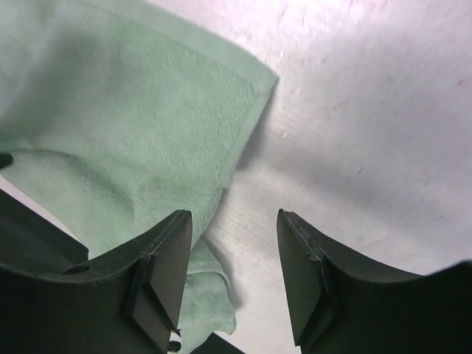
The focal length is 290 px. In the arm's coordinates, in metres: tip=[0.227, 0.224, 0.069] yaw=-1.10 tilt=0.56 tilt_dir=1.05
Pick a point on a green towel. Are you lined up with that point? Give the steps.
Green towel: at (131, 108)
Where the gripper would land: (260, 167)
Gap right in the picture: about -0.104 m
Gap up in the picture: about 0.035 m
Picture right, in the arm's axes = (cos(yaw), sin(yaw)) = (cos(-1.10), sin(-1.10)) = (0.454, -0.891)
Picture up, in the arm's axes = (-sin(yaw), cos(yaw)) = (0.891, 0.454)
Move = gap right * picture right + gap up * picture up = -0.104 * (0.454, -0.891) + 0.035 * (0.891, 0.454) = (-0.016, 0.109) m
New position = tip + move = (0.227, 0.224) + (-0.016, 0.109) = (0.211, 0.333) m
Distance to move = sqrt((-0.016)^2 + 0.109^2) = 0.110 m
Lined up (within 0.02 m)? 0.110 >= 0.02, so no
